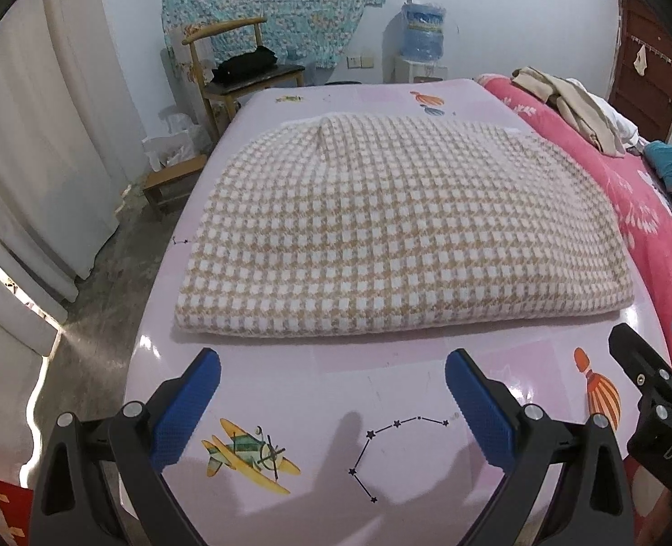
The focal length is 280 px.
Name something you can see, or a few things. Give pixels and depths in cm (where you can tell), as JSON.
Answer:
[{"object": "water dispenser", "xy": [420, 39]}, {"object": "wooden chair", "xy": [260, 77], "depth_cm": 92.9}, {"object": "pink table", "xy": [311, 406], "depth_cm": 16.8}]

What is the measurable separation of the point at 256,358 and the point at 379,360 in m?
0.09

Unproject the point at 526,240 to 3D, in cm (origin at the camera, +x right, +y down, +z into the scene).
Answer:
(14.8, -2.6, 18.0)

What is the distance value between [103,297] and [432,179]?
3.810ft

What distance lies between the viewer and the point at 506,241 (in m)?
0.18

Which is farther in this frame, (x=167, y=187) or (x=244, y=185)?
(x=167, y=187)

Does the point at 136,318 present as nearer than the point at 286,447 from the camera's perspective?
No

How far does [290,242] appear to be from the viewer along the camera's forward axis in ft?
0.74

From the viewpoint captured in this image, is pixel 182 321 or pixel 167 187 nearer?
pixel 182 321

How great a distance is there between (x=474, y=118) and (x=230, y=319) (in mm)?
516

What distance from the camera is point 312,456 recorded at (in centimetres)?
14.9

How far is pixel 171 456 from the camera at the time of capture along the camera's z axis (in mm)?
60

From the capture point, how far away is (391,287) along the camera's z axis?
0.19 meters

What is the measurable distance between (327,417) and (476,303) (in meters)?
0.12

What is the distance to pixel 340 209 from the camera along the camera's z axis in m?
0.23

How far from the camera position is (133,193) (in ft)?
3.96

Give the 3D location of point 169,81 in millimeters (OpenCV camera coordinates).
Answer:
(-1013, -1189, 1198)

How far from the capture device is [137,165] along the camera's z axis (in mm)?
1134
